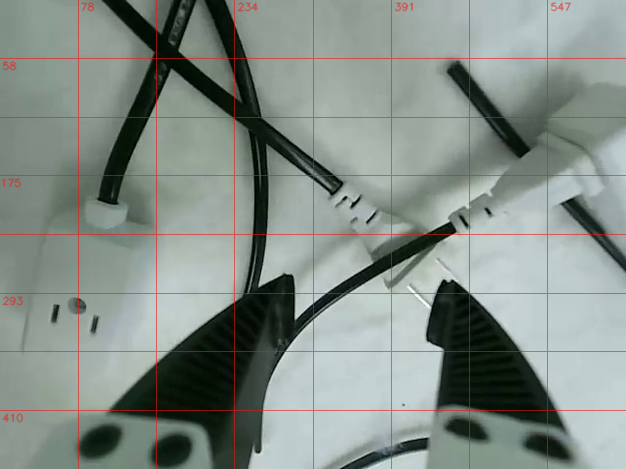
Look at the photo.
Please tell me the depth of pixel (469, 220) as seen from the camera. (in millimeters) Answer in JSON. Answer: {"answer_mm": 138}
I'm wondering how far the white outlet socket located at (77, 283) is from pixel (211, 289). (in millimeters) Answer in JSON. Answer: {"answer_mm": 42}
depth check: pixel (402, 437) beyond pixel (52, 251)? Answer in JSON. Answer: {"answer": true}
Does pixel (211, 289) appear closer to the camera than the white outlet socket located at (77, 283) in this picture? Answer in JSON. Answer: {"answer": false}
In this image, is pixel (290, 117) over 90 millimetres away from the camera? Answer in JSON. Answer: {"answer": true}
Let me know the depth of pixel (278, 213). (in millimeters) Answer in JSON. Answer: {"answer_mm": 146}
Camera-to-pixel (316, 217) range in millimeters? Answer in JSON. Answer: {"answer_mm": 147}
